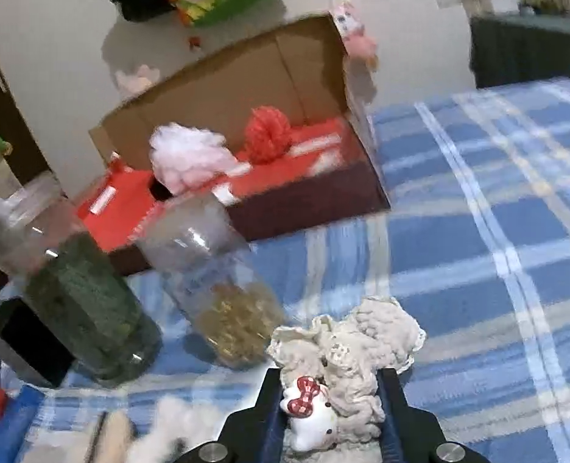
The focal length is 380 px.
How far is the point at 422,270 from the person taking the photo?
0.180 m

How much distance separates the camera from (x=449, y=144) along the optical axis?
0.964 ft

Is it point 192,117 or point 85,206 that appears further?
point 192,117

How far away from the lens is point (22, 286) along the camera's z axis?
0.169 meters

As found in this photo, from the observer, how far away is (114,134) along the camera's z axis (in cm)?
51.3

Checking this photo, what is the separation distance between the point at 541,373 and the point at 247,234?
199 millimetres

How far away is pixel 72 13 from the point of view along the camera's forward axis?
115.9 centimetres

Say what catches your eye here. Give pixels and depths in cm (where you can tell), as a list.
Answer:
- cream lace scrunchie (356, 358)
- white cat charm (306, 413): 10.0 cm

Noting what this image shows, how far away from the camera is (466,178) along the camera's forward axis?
0.239m

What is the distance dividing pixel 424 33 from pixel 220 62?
3.086 ft

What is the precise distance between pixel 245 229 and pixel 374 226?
0.287 ft

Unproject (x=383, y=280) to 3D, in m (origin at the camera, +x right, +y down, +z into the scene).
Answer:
(0.050, 0.024, 0.186)

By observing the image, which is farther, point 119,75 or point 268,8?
point 119,75

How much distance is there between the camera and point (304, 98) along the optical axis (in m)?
0.456

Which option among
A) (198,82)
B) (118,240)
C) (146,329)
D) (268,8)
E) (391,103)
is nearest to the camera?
(146,329)

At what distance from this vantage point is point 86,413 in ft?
0.636

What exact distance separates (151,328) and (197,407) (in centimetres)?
9.2

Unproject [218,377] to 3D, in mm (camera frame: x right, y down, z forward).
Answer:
(-35, 71, 175)
